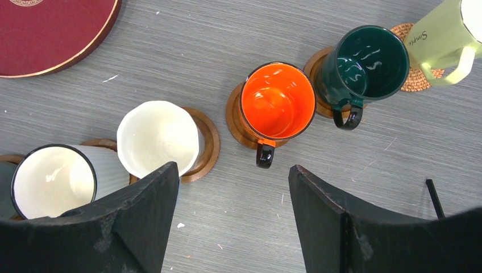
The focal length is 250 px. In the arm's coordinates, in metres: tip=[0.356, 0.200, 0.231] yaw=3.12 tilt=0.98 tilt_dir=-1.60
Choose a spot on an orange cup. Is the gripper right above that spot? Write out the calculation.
Orange cup: pixel (277, 102)
Going straight down, the gripper lands at: (231, 167)
Offset right in the picture ≈ 0.066 m
Offset up in the picture ≈ 0.095 m
Picture right, in the arm's axes = (cos(yaw), sin(yaw)) = (cos(3.12), sin(3.12)) = (-1.000, 0.022)
Picture up, in the arm's axes = (-sin(yaw), cos(yaw)) = (-0.022, -1.000)
Move = offset right × picture right + offset up × picture up = 0.066 × (-1.000, 0.022) + 0.095 × (-0.022, -1.000) = (-0.068, -0.094) m
New position = tip + move = (0.356, 0.200) + (-0.068, -0.094) = (0.288, 0.106) m
Distance to move = √((-0.068)² + (-0.094)²) = 0.116 m
Lined up (within 0.02 m)? 0.116 ≥ 0.02, so no
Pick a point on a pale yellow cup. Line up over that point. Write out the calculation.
Pale yellow cup: pixel (444, 34)
Going straight down, the gripper lands at: (231, 167)
Offset right in the picture ≈ 0.246 m
Offset up in the picture ≈ 0.155 m
Picture right, in the arm's axes = (cos(yaw), sin(yaw)) = (cos(3.12), sin(3.12)) = (-1.000, 0.022)
Picture up, in the arm's axes = (-sin(yaw), cos(yaw)) = (-0.022, -1.000)
Move = offset right × picture right + offset up × picture up = 0.246 × (-1.000, 0.022) + 0.155 × (-0.022, -1.000) = (-0.249, -0.150) m
New position = tip + move = (0.356, 0.200) + (-0.249, -0.150) = (0.107, 0.050) m
Distance to move = √((-0.249)² + (-0.150)²) = 0.291 m
Lined up before moving (within 0.02 m)? 0.291 ≥ 0.02, so no
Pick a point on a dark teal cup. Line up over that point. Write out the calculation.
Dark teal cup: pixel (364, 63)
Going straight down, the gripper lands at: (231, 167)
Offset right in the picture ≈ 0.187 m
Offset up in the picture ≈ 0.148 m
Picture right, in the arm's axes = (cos(yaw), sin(yaw)) = (cos(3.12), sin(3.12)) = (-1.000, 0.022)
Picture up, in the arm's axes = (-sin(yaw), cos(yaw)) = (-0.022, -1.000)
Move = offset right × picture right + offset up × picture up = 0.187 × (-1.000, 0.022) + 0.148 × (-0.022, -1.000) = (-0.190, -0.144) m
New position = tip + move = (0.356, 0.200) + (-0.190, -0.144) = (0.166, 0.056) m
Distance to move = √((-0.190)² + (-0.144)²) = 0.238 m
Lined up before moving (within 0.02 m)? 0.238 ≥ 0.02, so no
